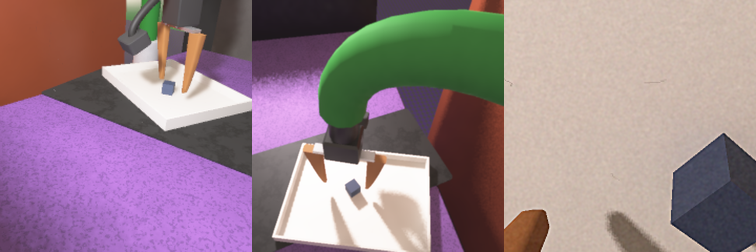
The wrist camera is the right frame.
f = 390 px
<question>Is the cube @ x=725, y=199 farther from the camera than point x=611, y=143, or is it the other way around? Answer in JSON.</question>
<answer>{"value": "point x=611, y=143"}</answer>
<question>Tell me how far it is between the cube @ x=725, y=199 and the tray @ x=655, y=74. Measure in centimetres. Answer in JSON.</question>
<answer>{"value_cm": 4.0}</answer>
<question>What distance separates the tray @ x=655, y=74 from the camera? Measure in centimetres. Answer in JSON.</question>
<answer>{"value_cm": 11.0}</answer>
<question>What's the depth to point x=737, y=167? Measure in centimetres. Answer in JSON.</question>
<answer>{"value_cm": 10.8}</answer>
